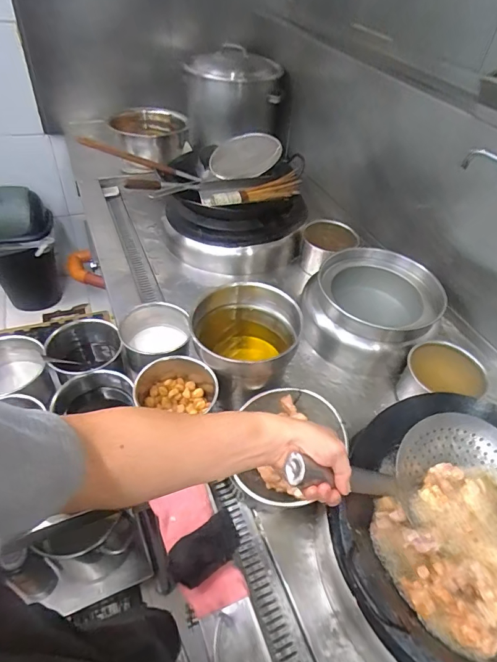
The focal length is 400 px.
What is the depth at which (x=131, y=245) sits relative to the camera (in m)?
1.26

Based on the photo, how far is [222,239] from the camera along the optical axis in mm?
1223

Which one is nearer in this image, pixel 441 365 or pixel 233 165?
pixel 441 365

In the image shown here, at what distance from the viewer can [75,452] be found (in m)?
0.34

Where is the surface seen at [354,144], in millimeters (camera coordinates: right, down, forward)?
(403, -708, 1532)

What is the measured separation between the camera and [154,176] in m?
1.13

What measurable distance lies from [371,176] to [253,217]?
0.65 m

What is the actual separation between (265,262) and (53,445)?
102.5 centimetres

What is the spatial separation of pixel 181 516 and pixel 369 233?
1.14m

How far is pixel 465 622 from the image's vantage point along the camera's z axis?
1.719 feet

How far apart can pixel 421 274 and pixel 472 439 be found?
1.619 ft

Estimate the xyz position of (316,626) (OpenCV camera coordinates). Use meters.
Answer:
(0.112, 0.491, 0.670)

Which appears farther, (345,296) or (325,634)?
(345,296)

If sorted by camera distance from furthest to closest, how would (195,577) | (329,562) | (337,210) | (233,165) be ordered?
(337,210) → (233,165) → (329,562) → (195,577)

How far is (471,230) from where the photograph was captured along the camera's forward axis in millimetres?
1208

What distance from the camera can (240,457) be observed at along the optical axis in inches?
17.76

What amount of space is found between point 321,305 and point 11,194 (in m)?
1.18

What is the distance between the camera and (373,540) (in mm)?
607

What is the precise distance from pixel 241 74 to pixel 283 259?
78.1 centimetres

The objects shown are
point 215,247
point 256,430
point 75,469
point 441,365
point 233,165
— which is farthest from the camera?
point 233,165

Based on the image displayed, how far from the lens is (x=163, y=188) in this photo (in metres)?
1.15

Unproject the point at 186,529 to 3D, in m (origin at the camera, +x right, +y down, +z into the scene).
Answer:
(-0.103, 0.331, 0.671)

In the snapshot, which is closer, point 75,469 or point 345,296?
point 75,469
